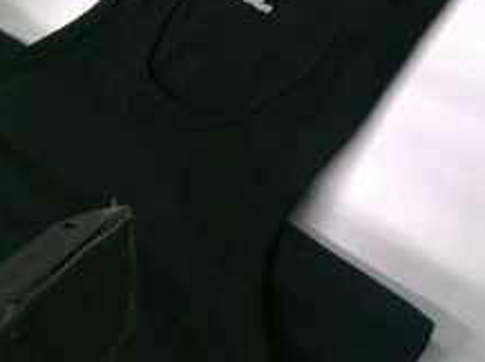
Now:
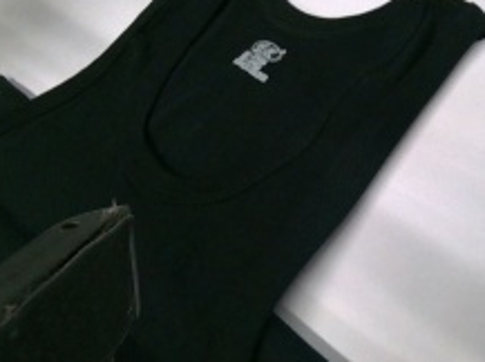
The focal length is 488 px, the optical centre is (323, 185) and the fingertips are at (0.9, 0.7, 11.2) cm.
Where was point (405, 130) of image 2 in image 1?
[416, 41]
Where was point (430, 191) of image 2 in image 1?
[442, 99]
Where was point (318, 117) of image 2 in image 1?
[324, 39]
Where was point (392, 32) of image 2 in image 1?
out of view
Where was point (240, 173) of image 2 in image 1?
[248, 96]
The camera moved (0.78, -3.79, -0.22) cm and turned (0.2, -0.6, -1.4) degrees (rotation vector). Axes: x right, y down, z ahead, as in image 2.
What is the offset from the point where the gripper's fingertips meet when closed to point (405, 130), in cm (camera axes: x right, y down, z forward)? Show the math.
In image 1: (416, 41)
Lens distortion: small
With the camera's turn undone = (416, 41) rotated by (-0.2, 0.6, 1.4) degrees = (425, 45)
Shift in y = 45 - 130 = -85 px
Pixels from centre = 45 - 185 = -140 px
Depth = (focal length * move down - pixels from centre * move ahead) / shift = (488 * (-3.79) - (-140) * (-0.22)) / (-85) = (-1849.52 - 30.8) / (-85) = -1880.32 / (-85) = 22.1 cm
Right of the camera = (x - centre x) * depth / focal length = (405 - 323) * 22.1 / 488 = 3.7 cm
Down from the camera = (y - centre y) * depth / focal length = (130 - 185) * 22.1 / 488 = -2.5 cm
Offset = (right, down, depth) - fingertips = (3.7, -2.5, 22.1) - (0.9, 0.7, 11.2) = (2.8, -3.2, 10.9) cm
Would closing now pinch that exact spot? no
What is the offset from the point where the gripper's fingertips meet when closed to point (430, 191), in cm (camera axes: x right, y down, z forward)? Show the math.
In image 1: (442, 99)
Lens distortion: small
With the camera's turn undone = (442, 99) rotated by (-0.2, 0.6, 1.4) degrees = (449, 104)
Shift in y = 104 - 191 = -87 px
Pixels from centre = 104 - 185 = -81 px
Depth = (focal length * move down - pixels from centre * move ahead) / shift = (488 * (-3.79) - (-81) * (-0.22)) / (-87) = (-1849.52 - 17.82) / (-87) = -1867.34 / (-87) = 21.5 cm
Right of the camera = (x - centre x) * depth / focal length = (430 - 323) * 21.5 / 488 = 4.7 cm
Down from the camera = (y - centre y) * depth / focal length = (191 - 185) * 21.5 / 488 = 0.3 cm
Offset = (right, down, depth) - fingertips = (4.7, 0.3, 21.5) - (0.9, 0.7, 11.2) = (3.8, -0.4, 10.3) cm
Would closing now pinch that exact spot? no
